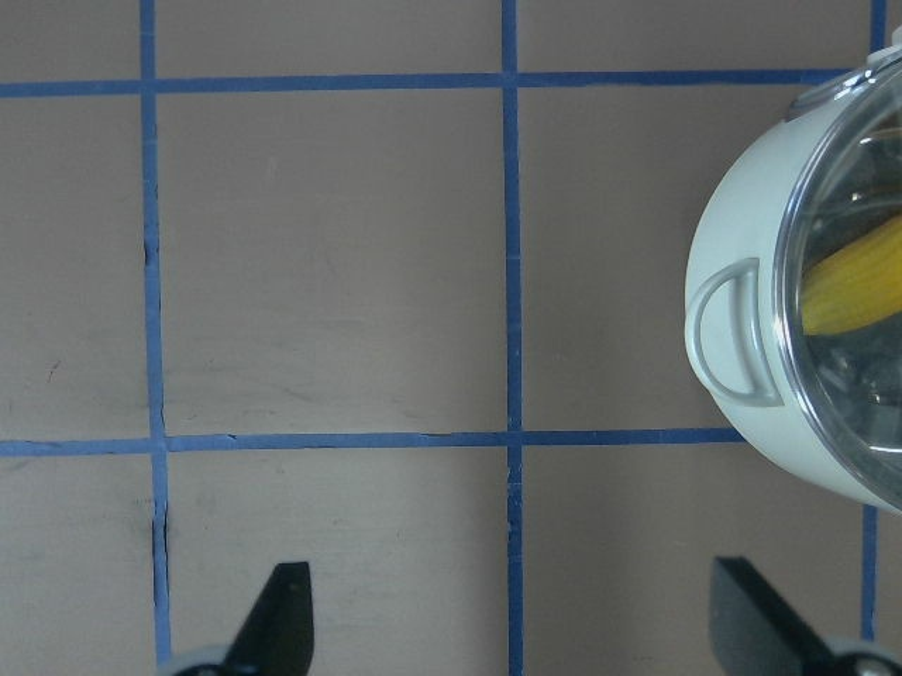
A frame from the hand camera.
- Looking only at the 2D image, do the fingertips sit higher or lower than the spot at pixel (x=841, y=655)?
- The fingertips are higher in the 2D image.
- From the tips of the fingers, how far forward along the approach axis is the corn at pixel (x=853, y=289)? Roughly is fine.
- About 195 millimeters along the axis.
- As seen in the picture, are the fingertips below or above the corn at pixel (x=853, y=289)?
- The fingertips appear below the corn at pixel (x=853, y=289) in the picture.
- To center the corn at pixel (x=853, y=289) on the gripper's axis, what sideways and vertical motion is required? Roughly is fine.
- 201 millimeters to the right and 65 millimeters up in the gripper's own frame.
